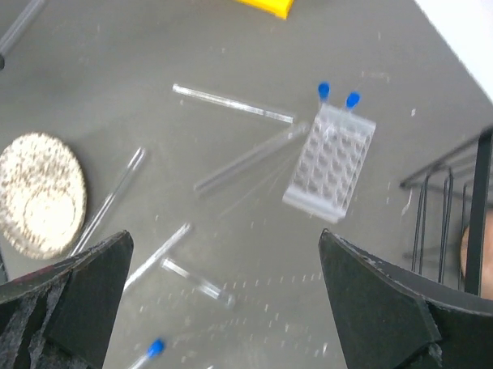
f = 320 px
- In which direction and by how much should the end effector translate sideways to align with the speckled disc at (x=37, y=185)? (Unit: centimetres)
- Something like 24.9 centimetres to the left.
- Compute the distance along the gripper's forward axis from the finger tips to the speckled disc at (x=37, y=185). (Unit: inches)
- About 7.6 inches along the axis.
